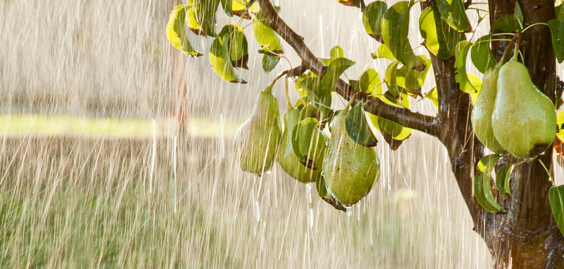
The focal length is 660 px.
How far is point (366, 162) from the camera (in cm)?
72.7
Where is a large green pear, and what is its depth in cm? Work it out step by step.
Pixel: (522, 113)
Edge pixels: (510, 59), (532, 156)
Apparent span = √((532 − 510)² + (156 − 59)²) = 99 px
True span ≈ 9.1 cm
Depth = focal length × true span / apparent span = 660 × 9.1 / 99 = 60.7 cm
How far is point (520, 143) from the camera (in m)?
0.605
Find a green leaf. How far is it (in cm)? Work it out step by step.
Pixel: (438, 33)
Edge pixels: (423, 10), (452, 56)
Apparent span = √((452 − 423)² + (56 − 10)²) = 54 px
True span ≈ 6.2 cm
Depth = focal length × true span / apparent span = 660 × 6.2 / 54 = 75.8 cm
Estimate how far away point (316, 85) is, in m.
0.780
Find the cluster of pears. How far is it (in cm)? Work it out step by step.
Pixel: (305, 150)
Edge pixels: (242, 124), (378, 178)
Apparent span = √((378 − 242)² + (178 − 124)²) = 146 px
True span ≈ 17.0 cm
Depth = focal length × true span / apparent span = 660 × 17.0 / 146 = 76.8 cm
